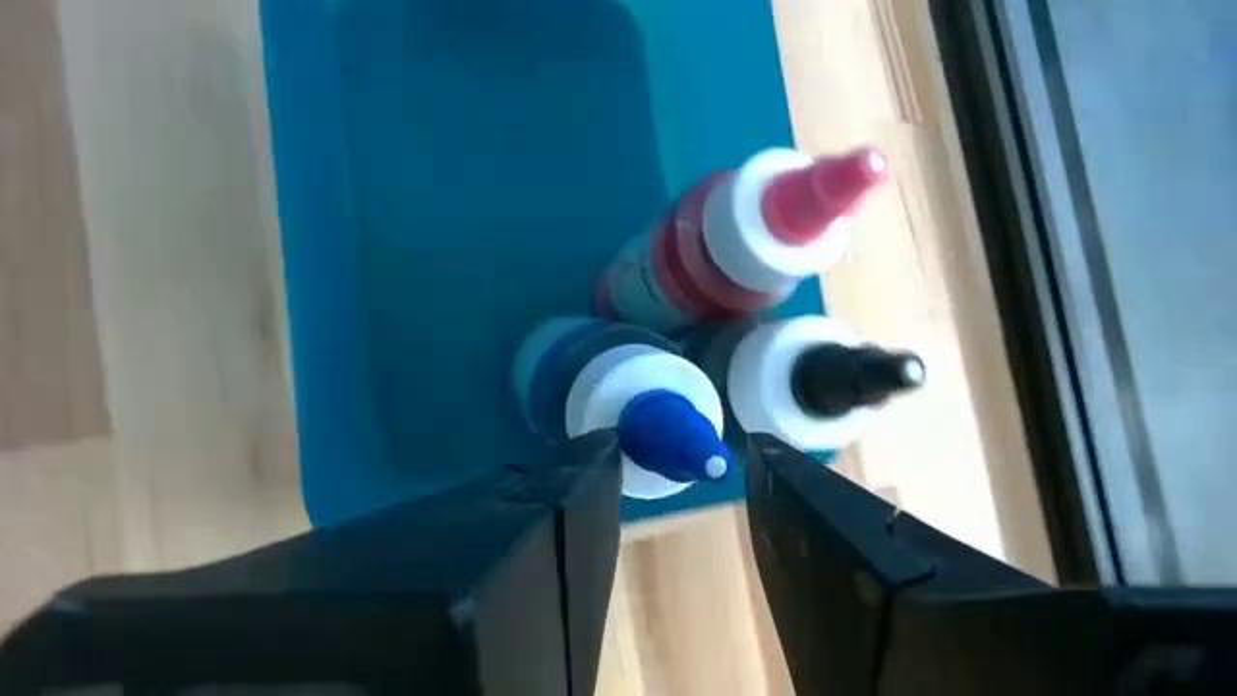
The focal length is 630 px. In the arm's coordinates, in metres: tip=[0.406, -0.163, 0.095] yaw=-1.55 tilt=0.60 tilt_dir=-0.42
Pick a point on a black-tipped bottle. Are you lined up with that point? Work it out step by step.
Black-tipped bottle: at (812, 383)
Going straight down, the gripper lands at: (690, 457)
Offset right in the image ≈ 0.024 m
Offset up in the image ≈ 0.013 m
Image right, in the arm's axes = (cos(yaw), sin(yaw)) = (cos(-1.55), sin(-1.55)) = (0.021, -1.000)
Image up, in the arm's axes = (-sin(yaw), cos(yaw)) = (1.000, 0.021)
Move = offset right · image right + offset up · image up = 0.024 · (0.021, -1.000) + 0.013 · (1.000, 0.021) = (0.014, -0.024) m
Target = tip + move = (0.406, -0.163) + (0.014, -0.024) = (0.420, -0.187) m
Length of the move = √(0.014² + (-0.024)²) = 0.028 m
Lined up (within 0.02 m)? 0.028 ≥ 0.02, so no
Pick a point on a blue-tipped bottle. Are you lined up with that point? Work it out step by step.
Blue-tipped bottle: at (638, 405)
Going straight down, the gripper lands at: (690, 457)
Offset right in the image ≈ -0.010 m
Offset up in the image ≈ 0.008 m
Image right, in the arm's axes = (cos(yaw), sin(yaw)) = (cos(-1.55), sin(-1.55)) = (0.021, -1.000)
Image up, in the arm's axes = (-sin(yaw), cos(yaw)) = (1.000, 0.021)
Move = offset right · image right + offset up · image up = -0.010 · (0.021, -1.000) + 0.008 · (1.000, 0.021) = (0.008, 0.010) m
Target = tip + move = (0.406, -0.163) + (0.008, 0.010) = (0.414, -0.153) m
Length of the move = √(0.008² + 0.010²) = 0.013 m
Lined up (within 0.02 m)? 0.013 < 0.02, so yes
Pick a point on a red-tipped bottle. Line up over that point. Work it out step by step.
Red-tipped bottle: at (745, 244)
Going straight down, the gripper lands at: (690, 457)
Offset right in the image ≈ 0.014 m
Offset up in the image ≈ 0.042 m
Image right, in the arm's axes = (cos(yaw), sin(yaw)) = (cos(-1.55), sin(-1.55)) = (0.021, -1.000)
Image up, in the arm's axes = (-sin(yaw), cos(yaw)) = (1.000, 0.021)
Move = offset right · image right + offset up · image up = 0.014 · (0.021, -1.000) + 0.042 · (1.000, 0.021) = (0.042, -0.013) m
Target = tip + move = (0.406, -0.163) + (0.042, -0.013) = (0.448, -0.176) m
Length of the move = √(0.042² + (-0.013)²) = 0.044 m
Lined up already (within 0.02 m)? 0.044 ≥ 0.02, so no
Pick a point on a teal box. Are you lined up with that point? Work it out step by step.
Teal box: at (445, 231)
Going straight down, the gripper lands at: (690, 457)
Offset right in the image ≈ -0.045 m
Offset up in the image ≈ 0.071 m
Image right, in the arm's axes = (cos(yaw), sin(yaw)) = (cos(-1.55), sin(-1.55)) = (0.021, -1.000)
Image up, in the arm's axes = (-sin(yaw), cos(yaw)) = (1.000, 0.021)
Move = offset right · image right + offset up · image up = -0.045 · (0.021, -1.000) + 0.071 · (1.000, 0.021) = (0.070, 0.046) m
Target = tip + move = (0.406, -0.163) + (0.070, 0.046) = (0.476, -0.117) m
Length of the move = √(0.070² + 0.046²) = 0.084 m
Lined up (within 0.02 m)? 0.084 ≥ 0.02, so no
